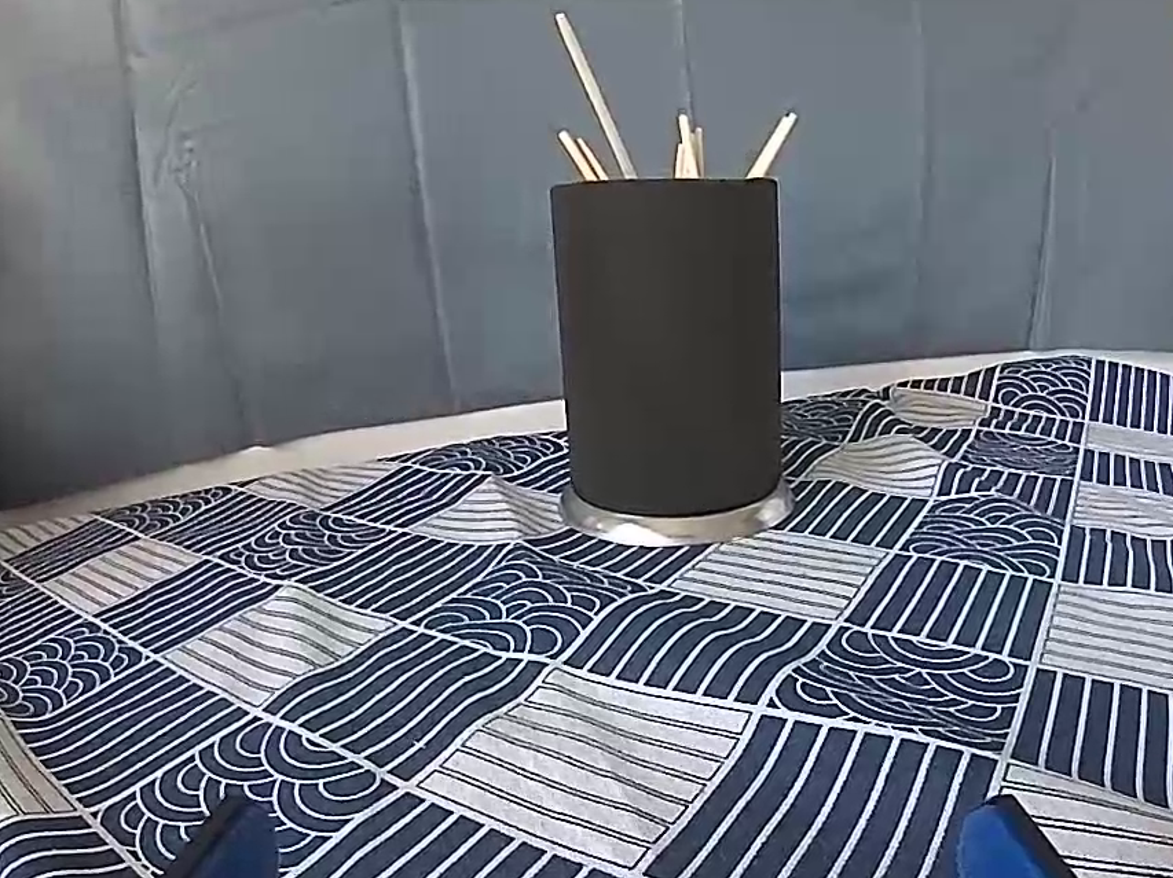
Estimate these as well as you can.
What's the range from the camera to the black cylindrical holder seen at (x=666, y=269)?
Looks like 33.4 cm.

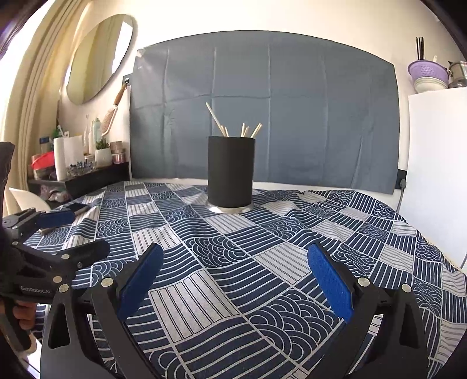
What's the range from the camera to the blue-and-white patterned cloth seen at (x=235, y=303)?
Looks like 16.0 cm.

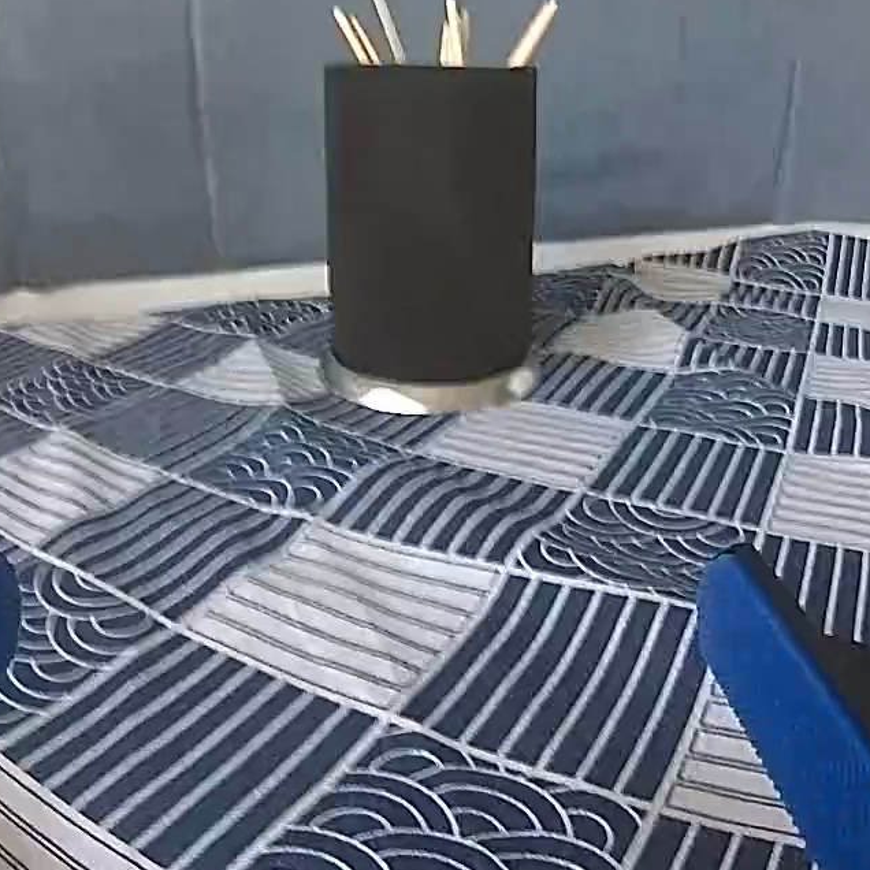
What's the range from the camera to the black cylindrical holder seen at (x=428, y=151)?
Looks like 36.3 cm.

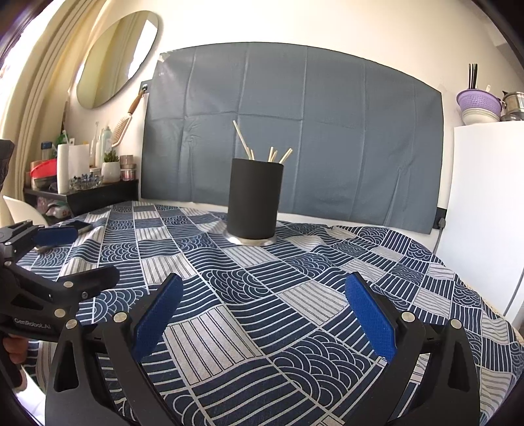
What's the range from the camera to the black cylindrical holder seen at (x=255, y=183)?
Looks like 36.1 cm.

